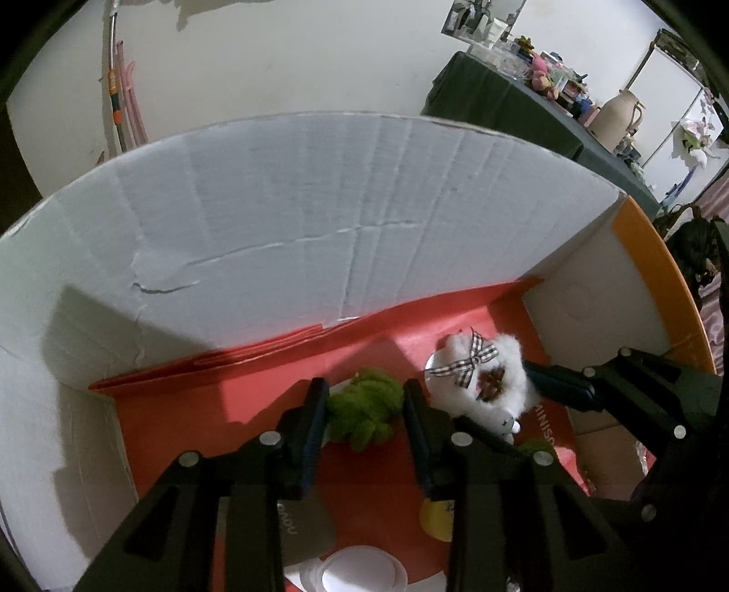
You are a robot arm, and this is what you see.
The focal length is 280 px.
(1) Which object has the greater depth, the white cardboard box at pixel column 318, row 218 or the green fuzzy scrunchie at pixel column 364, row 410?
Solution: The green fuzzy scrunchie.
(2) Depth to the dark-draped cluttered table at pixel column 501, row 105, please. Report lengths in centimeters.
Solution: 62.1 centimeters.
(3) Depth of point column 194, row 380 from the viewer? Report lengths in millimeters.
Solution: 105 millimeters.
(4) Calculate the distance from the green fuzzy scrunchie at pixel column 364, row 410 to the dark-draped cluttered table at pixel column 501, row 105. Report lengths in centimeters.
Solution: 97.8 centimeters.
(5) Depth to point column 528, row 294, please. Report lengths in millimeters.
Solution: 171 millimeters.
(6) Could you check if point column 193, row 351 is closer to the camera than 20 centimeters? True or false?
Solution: True.
